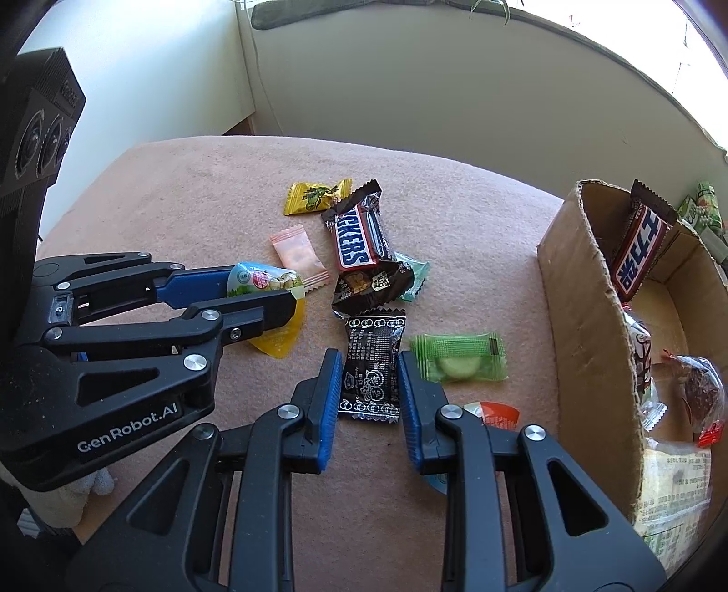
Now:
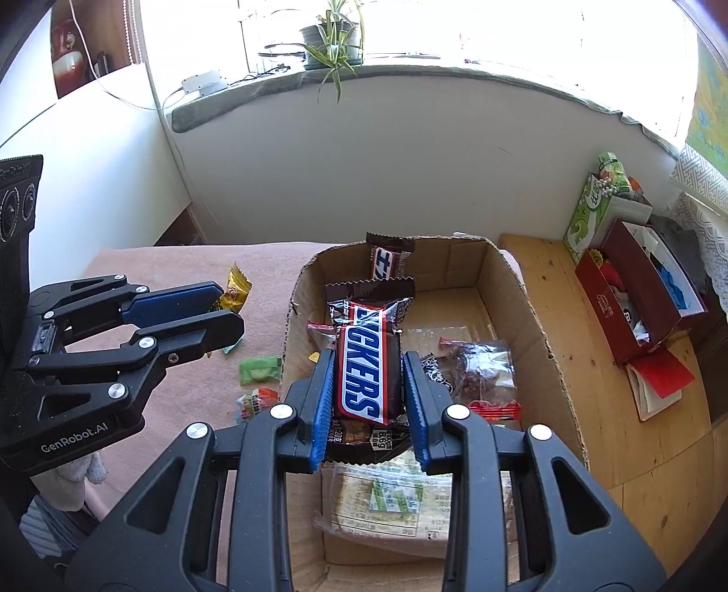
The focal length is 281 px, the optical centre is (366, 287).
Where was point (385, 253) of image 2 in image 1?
[654, 216]
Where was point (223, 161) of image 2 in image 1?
[309, 67]
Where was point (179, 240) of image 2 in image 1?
hidden
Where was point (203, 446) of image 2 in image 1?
on the gripper
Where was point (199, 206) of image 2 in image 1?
[265, 117]
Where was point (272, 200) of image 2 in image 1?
[361, 123]
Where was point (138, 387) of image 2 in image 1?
on the gripper
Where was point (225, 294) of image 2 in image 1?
moved
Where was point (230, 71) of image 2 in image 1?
out of view
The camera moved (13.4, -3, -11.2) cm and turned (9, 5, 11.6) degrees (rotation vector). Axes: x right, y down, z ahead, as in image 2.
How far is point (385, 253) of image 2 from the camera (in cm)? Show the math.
Match in image 1: (654, 216)
Lens distortion: too large to triangulate
Depth: about 22.5 cm
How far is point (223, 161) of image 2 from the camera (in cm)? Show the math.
Match in image 1: (309, 67)
Lens distortion: too large to triangulate
Depth: about 64.7 cm
